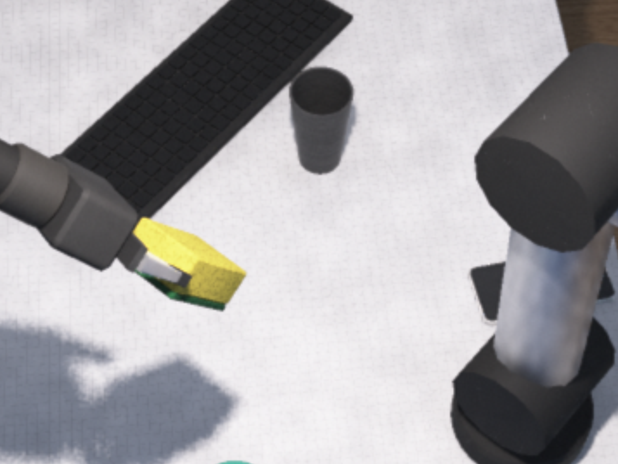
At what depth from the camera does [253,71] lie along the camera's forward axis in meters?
1.588

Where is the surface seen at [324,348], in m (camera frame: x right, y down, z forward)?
(0.016, 0.121, 1.405)

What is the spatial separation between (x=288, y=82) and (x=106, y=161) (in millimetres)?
235

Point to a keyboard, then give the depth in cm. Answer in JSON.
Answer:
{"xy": [206, 90], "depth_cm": 157.1}

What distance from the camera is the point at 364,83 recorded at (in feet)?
5.256

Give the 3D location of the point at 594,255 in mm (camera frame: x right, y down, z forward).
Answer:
(224, 18, 1062)

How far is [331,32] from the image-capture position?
5.339 ft

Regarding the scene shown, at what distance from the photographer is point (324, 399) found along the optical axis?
1372 mm

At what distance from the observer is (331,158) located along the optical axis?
1.505 metres

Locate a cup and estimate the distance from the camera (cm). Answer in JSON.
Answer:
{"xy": [321, 130], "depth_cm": 145.1}

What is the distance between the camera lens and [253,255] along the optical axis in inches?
57.79

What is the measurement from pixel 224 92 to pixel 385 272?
0.292 m

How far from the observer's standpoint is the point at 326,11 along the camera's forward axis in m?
1.646

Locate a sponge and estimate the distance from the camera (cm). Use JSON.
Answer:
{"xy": [194, 262], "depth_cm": 99.2}

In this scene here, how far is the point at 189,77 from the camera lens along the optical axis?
1.584m
